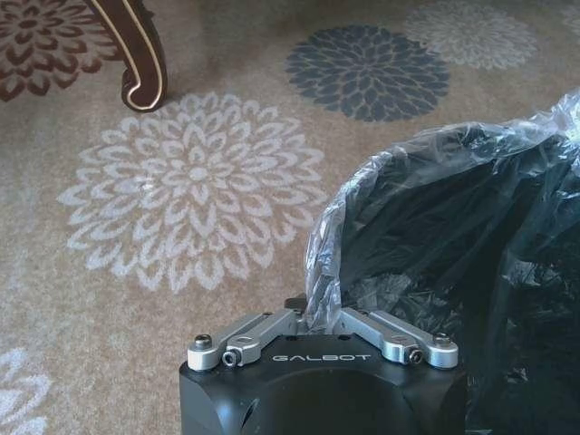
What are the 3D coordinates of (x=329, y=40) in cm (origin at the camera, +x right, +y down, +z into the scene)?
(9.4, -45.5, 88.5)

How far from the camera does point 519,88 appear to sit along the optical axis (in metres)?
0.804

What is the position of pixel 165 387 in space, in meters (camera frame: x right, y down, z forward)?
(-0.156, 0.204, 0.440)

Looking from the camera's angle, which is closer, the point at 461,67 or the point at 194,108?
the point at 194,108

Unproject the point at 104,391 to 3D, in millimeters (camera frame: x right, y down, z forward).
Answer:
(-229, 208, 435)

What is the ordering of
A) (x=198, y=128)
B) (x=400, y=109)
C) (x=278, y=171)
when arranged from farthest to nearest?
(x=400, y=109), (x=198, y=128), (x=278, y=171)

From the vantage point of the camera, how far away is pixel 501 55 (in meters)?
0.873

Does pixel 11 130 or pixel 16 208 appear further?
pixel 11 130

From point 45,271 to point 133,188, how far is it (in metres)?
0.181

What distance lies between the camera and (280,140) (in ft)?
2.246

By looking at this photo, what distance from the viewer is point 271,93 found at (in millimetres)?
763

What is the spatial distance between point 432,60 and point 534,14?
414 millimetres

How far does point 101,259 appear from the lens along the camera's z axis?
53.4cm

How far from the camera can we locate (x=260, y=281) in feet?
1.718

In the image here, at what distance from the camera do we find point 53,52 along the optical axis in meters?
0.820

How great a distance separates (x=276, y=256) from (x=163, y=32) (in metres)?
0.691

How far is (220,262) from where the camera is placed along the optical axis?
1.767ft

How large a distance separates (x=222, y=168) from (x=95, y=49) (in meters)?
0.493

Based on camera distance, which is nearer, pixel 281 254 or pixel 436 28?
pixel 281 254

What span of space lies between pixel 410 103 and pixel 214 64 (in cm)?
44.6

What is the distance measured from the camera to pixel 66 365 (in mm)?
450

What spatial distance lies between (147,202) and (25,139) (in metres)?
0.295

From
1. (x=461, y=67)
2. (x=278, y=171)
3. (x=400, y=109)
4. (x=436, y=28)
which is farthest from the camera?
(x=436, y=28)
